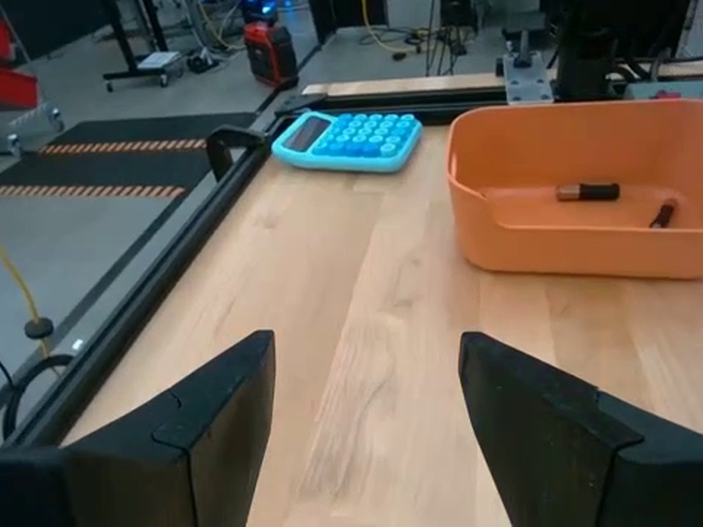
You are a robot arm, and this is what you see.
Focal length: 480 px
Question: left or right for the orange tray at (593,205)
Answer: Right.

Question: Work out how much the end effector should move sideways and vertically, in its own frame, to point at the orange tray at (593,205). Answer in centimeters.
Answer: Right 21.3 centimeters, down 3.3 centimeters.

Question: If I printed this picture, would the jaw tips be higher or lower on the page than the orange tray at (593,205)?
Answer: Lower.

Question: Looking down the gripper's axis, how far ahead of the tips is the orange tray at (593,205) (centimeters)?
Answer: About 30.5 centimeters.

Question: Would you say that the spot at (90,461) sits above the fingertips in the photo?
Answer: No.

